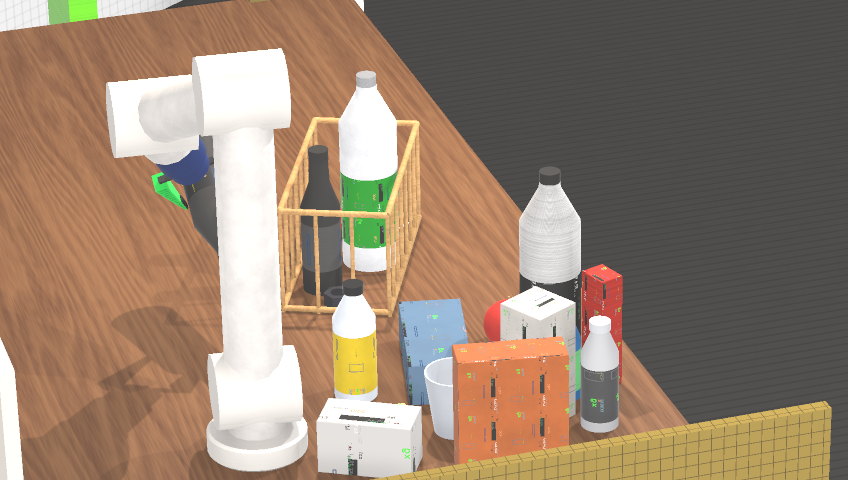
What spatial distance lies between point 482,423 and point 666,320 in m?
2.152

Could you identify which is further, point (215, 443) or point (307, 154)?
point (307, 154)

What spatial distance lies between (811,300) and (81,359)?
7.015 feet

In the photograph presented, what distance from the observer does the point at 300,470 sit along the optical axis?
15.404 ft

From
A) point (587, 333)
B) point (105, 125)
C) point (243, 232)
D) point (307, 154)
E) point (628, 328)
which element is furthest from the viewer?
point (628, 328)

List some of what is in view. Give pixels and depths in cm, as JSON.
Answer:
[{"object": "box", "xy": [427, 339], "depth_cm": 489.9}]

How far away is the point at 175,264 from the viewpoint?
5275mm

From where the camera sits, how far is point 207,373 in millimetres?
4953

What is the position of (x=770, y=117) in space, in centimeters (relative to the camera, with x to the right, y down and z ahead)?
(76.4, -27.0, 751.6)

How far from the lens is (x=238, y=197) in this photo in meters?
4.538

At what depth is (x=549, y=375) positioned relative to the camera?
14.844 ft

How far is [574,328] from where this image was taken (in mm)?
4759

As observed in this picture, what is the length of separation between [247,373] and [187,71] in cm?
139.4

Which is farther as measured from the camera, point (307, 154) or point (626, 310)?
point (626, 310)

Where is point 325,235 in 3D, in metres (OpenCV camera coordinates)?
(-0.148, -0.007, 5.125)

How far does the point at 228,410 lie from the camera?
465.6 centimetres

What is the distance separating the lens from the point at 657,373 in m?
6.463

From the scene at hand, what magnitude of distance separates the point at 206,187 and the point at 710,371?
1.774 meters
